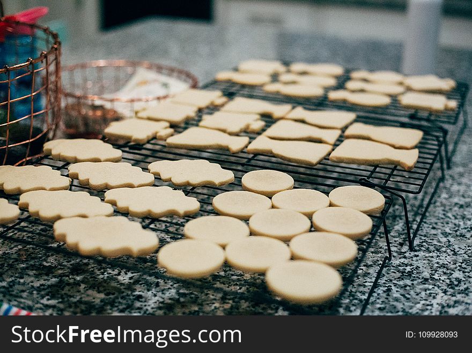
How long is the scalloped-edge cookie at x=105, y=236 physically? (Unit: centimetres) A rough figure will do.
Approximately 10cm.

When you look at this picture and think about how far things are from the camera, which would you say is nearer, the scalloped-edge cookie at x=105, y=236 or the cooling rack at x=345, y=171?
The scalloped-edge cookie, by the look of it.

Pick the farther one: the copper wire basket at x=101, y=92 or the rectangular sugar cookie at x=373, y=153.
Looks like the copper wire basket.

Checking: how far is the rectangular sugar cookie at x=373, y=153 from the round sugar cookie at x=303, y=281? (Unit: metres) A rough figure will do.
About 0.28m apart.

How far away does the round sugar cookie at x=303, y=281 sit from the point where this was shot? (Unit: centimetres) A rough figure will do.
Its depth is about 77cm.

